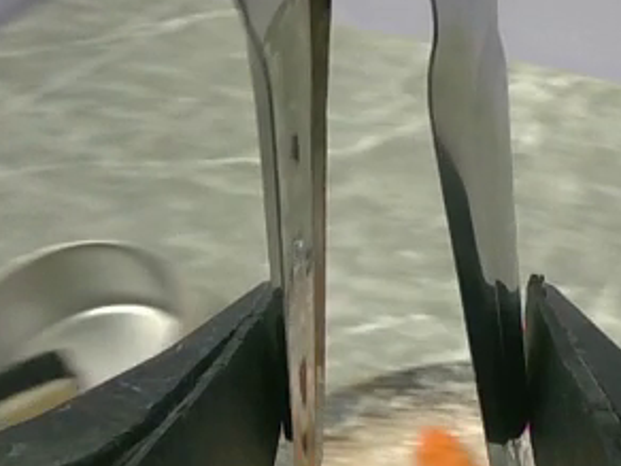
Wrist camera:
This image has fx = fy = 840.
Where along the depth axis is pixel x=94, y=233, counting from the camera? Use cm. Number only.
52.4
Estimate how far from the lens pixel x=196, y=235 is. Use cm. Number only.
51.0
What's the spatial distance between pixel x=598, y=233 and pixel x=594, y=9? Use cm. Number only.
16.4
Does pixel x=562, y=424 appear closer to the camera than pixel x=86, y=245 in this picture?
yes
